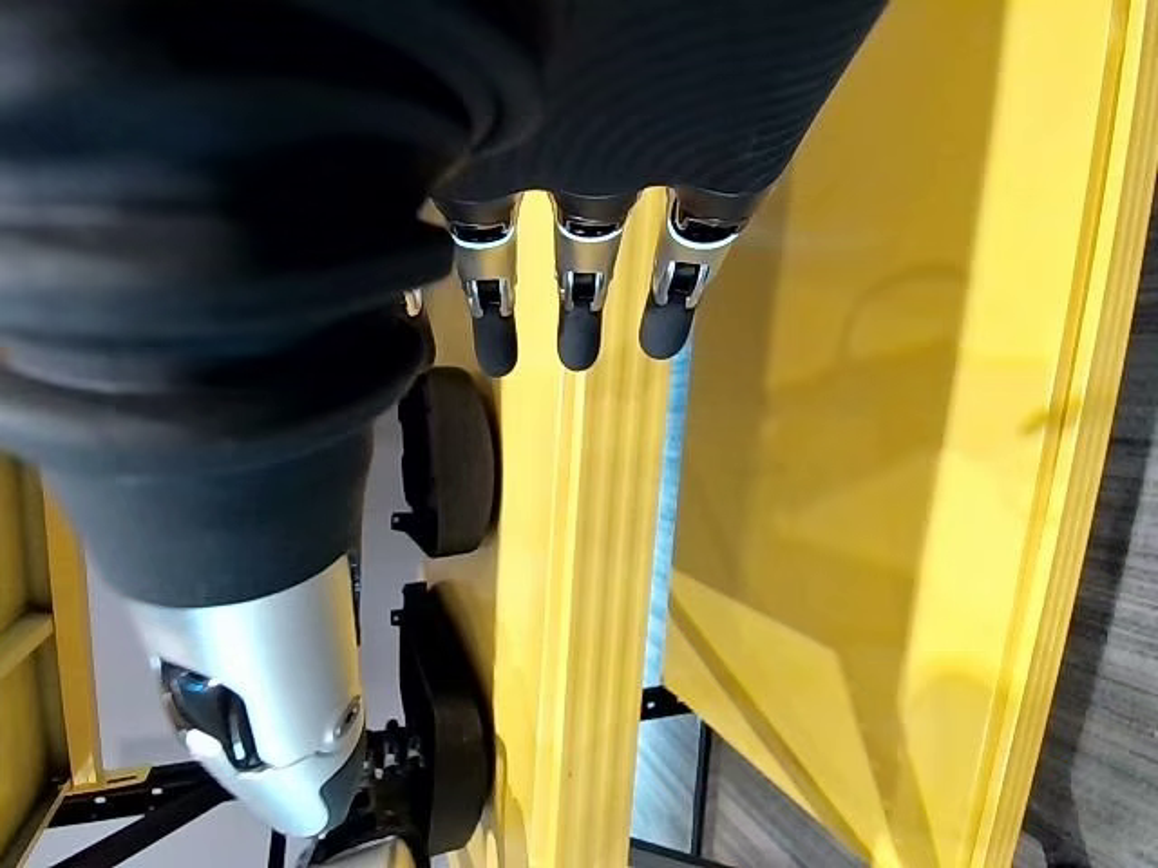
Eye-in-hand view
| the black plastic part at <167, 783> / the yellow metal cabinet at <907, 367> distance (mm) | 823 |
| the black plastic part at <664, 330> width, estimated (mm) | 13 |
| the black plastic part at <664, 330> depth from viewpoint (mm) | 151 |
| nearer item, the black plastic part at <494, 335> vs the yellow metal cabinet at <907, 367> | black plastic part |
